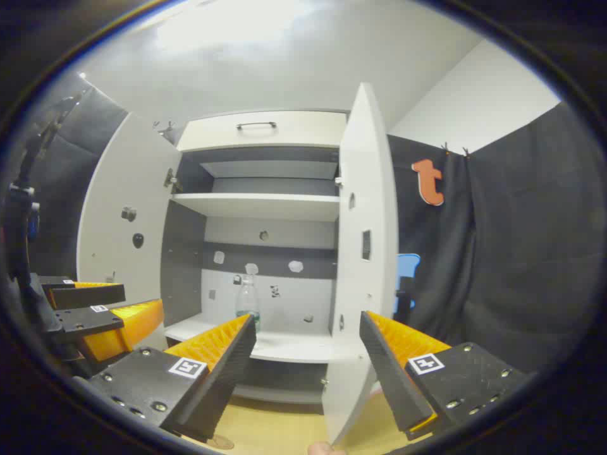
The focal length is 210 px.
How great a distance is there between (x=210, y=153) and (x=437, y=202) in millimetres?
929

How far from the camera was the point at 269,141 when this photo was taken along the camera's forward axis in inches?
18.43

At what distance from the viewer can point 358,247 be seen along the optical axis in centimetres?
28.7

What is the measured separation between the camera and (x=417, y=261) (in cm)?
74.3

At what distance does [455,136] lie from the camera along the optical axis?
1084mm

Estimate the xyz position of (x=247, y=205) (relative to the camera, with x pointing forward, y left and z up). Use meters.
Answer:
(0.517, 0.148, 0.068)

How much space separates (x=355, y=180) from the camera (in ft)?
1.068

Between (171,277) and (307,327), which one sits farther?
(307,327)

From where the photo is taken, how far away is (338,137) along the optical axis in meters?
0.474

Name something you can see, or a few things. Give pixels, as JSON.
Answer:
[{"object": "bottle", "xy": [247, 300]}]

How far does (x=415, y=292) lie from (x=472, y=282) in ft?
1.088

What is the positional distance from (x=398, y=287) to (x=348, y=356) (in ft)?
1.839

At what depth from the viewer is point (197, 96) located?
1402mm

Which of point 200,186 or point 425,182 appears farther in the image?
point 425,182

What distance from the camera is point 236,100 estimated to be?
1.579m

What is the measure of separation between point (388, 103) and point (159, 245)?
244.4cm

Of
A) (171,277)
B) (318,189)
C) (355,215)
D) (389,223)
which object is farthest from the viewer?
(318,189)

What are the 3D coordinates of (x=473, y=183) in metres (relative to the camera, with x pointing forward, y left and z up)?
(0.764, -0.896, 0.271)
